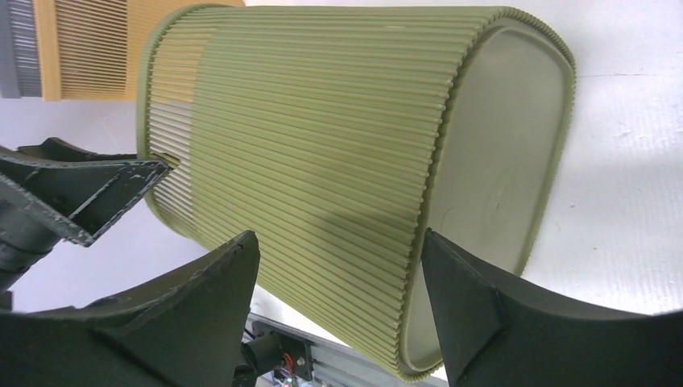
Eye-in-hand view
**Find the depth of the spot at pixel (349,69).
[A] 17 centimeters
[B] 9 centimeters**
[A] 17 centimeters

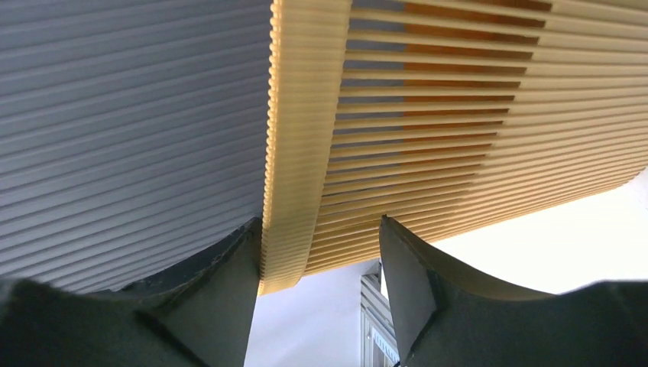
**Find the depth of the spot at pixel (509,60).
[A] 12 centimeters
[B] 8 centimeters**
[A] 12 centimeters

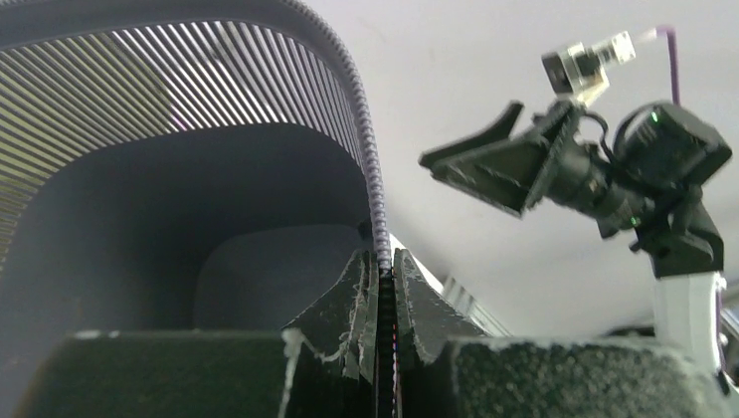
**Find the depth of the spot at pixel (261,279).
[A] 15 centimeters
[B] 8 centimeters
[C] 29 centimeters**
[C] 29 centimeters

